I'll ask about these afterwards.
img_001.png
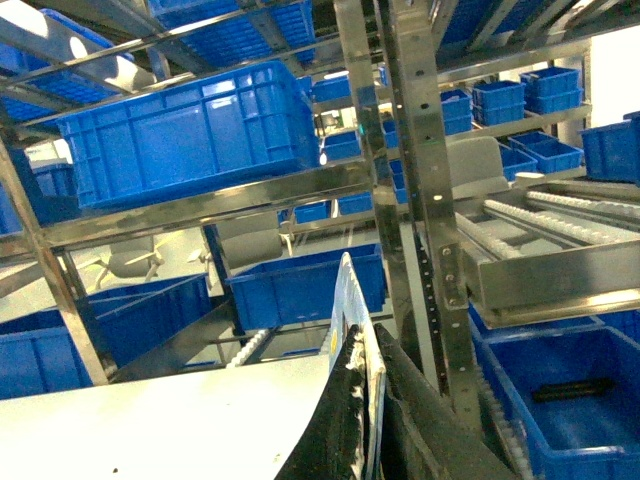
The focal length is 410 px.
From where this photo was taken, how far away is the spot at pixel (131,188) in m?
Roughly 0.700 m.

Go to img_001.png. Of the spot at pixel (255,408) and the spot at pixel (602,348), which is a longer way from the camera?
The spot at pixel (602,348).

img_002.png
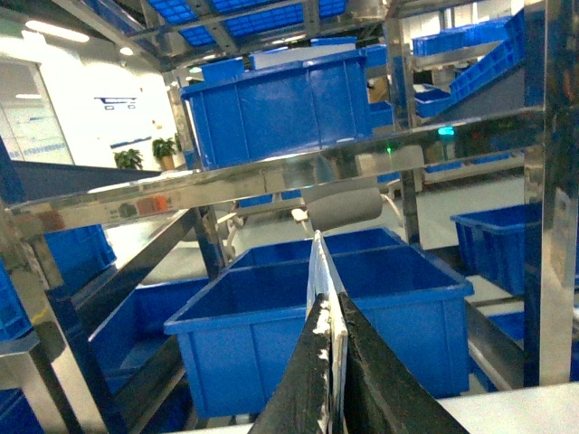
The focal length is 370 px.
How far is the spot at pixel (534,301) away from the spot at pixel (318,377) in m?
Roughly 0.489 m.

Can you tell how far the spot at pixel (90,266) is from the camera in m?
Roughly 0.748 m.

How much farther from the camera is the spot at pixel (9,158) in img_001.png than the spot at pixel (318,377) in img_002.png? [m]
0.644 m.

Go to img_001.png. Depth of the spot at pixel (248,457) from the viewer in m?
Roughly 0.570 m.

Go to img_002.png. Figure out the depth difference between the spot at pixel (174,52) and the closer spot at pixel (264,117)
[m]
Roughly 0.333 m.

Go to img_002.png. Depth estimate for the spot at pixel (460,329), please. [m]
Roughly 0.543 m.

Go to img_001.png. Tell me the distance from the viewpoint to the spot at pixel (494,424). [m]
Roughly 1.023 m.

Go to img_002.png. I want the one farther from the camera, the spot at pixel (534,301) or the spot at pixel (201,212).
The spot at pixel (201,212).

